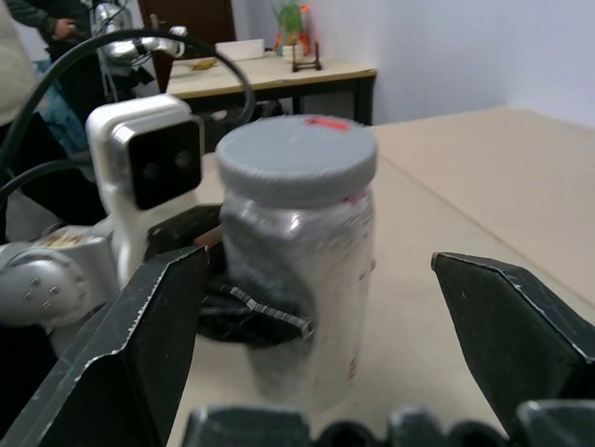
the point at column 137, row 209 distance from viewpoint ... 16.5 cm
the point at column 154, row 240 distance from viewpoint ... 17.5 cm
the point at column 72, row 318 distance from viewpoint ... 23.5 cm
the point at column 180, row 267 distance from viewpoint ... 8.0 cm
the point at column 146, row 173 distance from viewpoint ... 15.9 cm
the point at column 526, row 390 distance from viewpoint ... 6.7 cm
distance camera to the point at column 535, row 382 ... 6.5 cm
